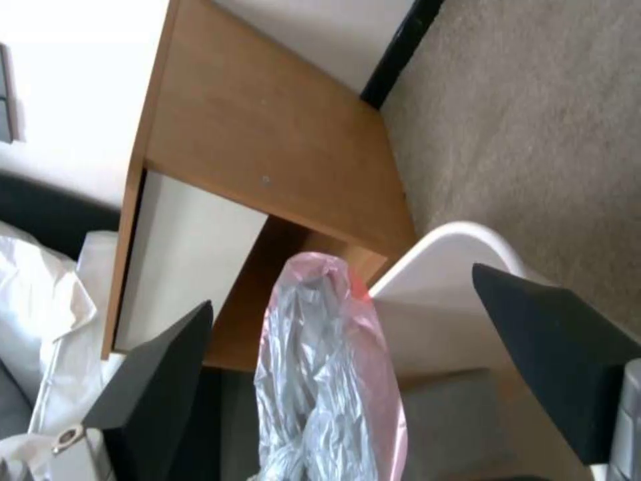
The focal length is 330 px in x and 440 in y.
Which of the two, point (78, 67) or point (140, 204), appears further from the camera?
point (78, 67)

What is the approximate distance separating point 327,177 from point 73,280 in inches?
22.06

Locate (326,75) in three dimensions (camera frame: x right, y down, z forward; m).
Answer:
(0.008, -0.256, 0.657)

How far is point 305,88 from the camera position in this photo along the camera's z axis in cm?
58.9

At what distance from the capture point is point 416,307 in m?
0.25

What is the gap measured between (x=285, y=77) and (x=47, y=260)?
1.930 ft

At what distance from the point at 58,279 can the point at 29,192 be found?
17.6 centimetres

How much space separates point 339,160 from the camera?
0.55 meters

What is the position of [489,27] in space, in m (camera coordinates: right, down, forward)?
(0.269, -0.260, 0.516)

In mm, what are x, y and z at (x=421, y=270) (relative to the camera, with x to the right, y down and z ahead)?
(67, 13, 218)

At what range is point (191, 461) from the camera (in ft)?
2.13

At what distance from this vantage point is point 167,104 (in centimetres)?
39.1

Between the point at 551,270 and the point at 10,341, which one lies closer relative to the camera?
the point at 551,270

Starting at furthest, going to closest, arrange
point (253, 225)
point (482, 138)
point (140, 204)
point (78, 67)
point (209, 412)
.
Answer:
point (209, 412) > point (78, 67) > point (482, 138) > point (253, 225) > point (140, 204)

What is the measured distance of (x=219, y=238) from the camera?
43.6 cm

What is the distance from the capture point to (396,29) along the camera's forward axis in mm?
629

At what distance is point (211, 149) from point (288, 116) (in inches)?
6.40

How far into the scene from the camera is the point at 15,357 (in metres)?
0.67

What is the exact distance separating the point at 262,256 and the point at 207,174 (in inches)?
19.31

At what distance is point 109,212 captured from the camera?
803 mm

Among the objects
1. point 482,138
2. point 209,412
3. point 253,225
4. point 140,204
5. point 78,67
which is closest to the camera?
point 140,204

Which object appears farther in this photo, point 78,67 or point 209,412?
point 209,412

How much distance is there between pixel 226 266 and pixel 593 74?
1.660 feet
